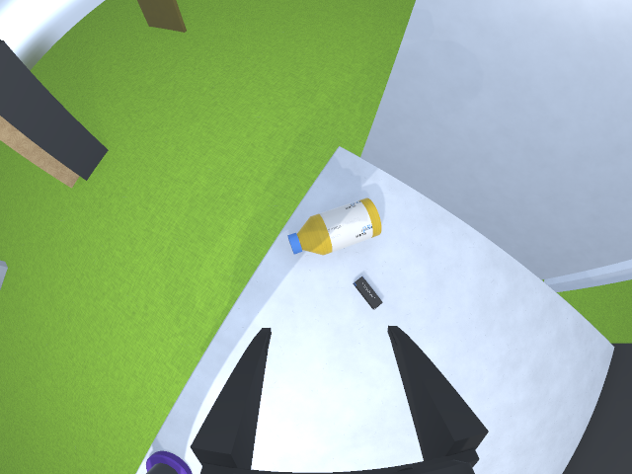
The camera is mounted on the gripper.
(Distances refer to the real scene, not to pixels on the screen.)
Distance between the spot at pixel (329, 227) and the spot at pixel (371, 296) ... 13 cm
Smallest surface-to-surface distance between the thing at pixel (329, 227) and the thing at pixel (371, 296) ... 5 cm
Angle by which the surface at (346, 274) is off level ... 0 degrees
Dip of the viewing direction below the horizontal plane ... 76 degrees
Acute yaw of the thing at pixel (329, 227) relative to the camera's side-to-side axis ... 20 degrees
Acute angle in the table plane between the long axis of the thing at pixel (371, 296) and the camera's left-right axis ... 53 degrees
